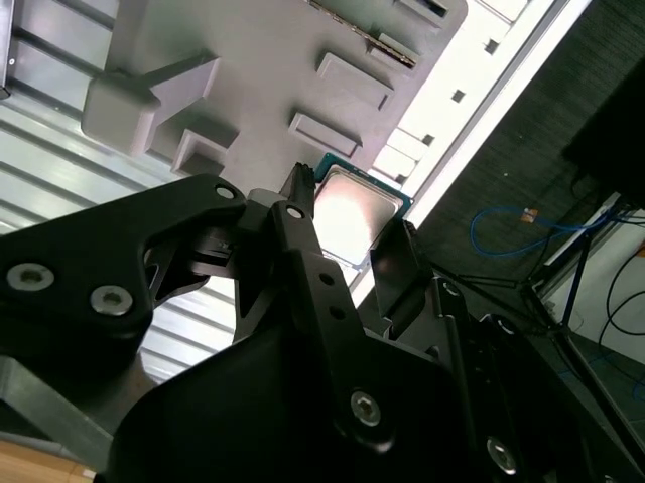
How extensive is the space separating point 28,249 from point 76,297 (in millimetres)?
13

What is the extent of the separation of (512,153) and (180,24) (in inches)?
44.83

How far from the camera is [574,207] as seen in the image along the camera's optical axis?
1.27 m

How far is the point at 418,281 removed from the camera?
0.13 meters

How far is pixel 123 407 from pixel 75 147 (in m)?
0.35

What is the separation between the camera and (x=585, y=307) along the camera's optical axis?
1319 mm

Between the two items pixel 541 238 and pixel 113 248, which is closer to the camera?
pixel 113 248

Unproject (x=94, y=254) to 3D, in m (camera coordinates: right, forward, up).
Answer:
(-0.041, 0.072, -0.003)

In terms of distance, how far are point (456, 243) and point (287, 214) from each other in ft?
4.39

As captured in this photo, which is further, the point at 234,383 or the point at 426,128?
the point at 426,128

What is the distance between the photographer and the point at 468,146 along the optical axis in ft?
1.08

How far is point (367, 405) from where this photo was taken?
0.213 feet

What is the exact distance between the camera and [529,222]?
4.299ft

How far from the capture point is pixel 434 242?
1361 millimetres

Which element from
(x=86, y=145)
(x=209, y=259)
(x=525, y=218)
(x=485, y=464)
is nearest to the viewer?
(x=485, y=464)

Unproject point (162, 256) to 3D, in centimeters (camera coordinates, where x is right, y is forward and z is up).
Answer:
(-3.7, 9.3, -0.4)

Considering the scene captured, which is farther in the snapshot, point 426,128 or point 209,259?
point 426,128

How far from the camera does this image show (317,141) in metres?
0.31

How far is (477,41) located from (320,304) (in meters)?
0.29

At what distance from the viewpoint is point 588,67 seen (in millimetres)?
1061

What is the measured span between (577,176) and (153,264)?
140.9 cm

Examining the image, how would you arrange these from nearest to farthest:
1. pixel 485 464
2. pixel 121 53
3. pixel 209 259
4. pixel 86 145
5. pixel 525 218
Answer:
pixel 485 464 < pixel 209 259 < pixel 121 53 < pixel 86 145 < pixel 525 218

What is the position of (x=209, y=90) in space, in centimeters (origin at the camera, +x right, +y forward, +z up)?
(-8.6, 30.5, 11.5)
